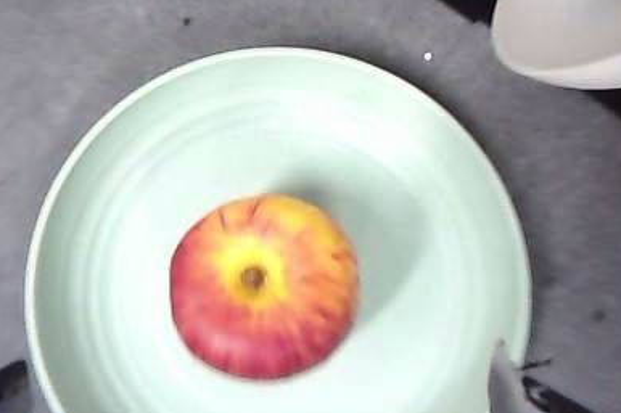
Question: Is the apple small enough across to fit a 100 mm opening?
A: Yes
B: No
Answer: A

